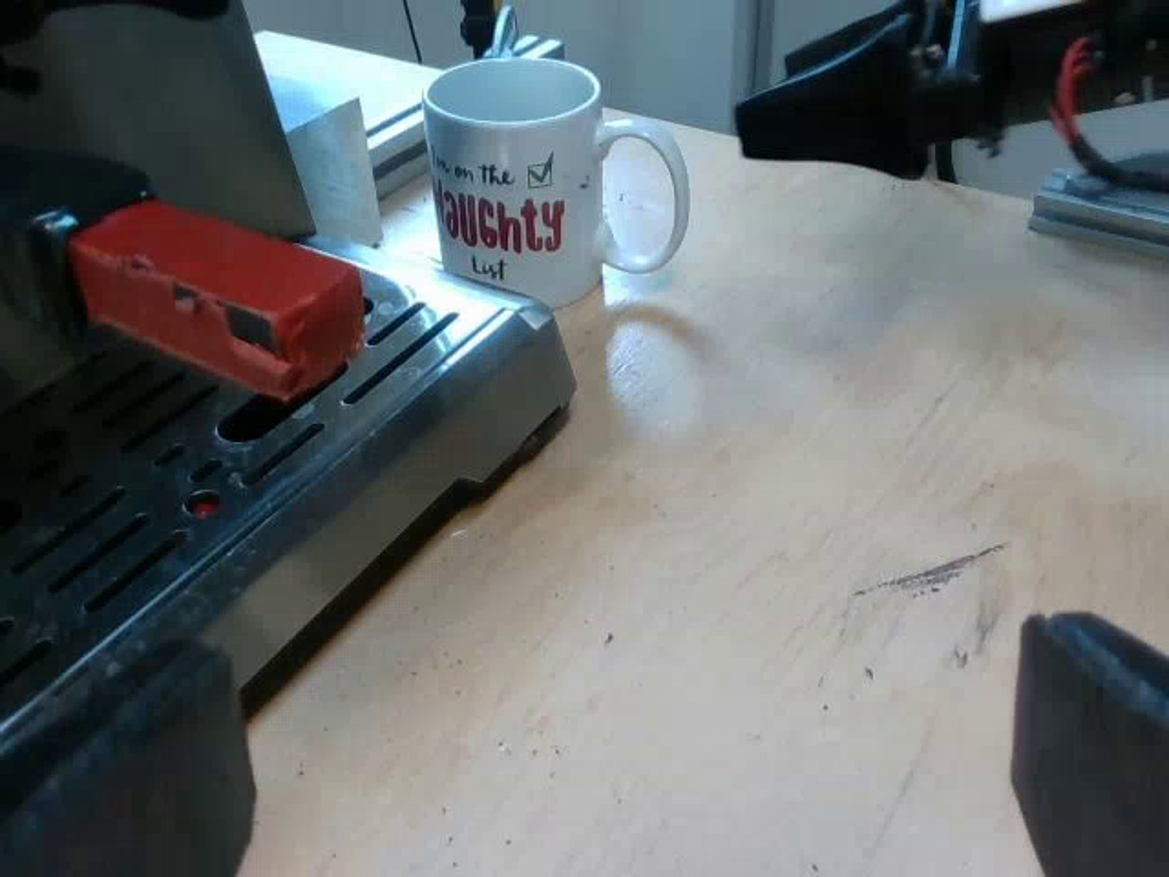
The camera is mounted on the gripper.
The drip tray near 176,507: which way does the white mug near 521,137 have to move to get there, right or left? Left.
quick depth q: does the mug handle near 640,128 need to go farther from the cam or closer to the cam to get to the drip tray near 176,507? Closer.
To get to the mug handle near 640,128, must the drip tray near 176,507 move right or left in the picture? Right.
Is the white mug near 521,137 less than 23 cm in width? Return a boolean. True
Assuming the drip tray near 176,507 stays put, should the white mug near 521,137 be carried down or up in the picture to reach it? Down.
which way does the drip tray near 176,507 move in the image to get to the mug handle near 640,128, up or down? Up.
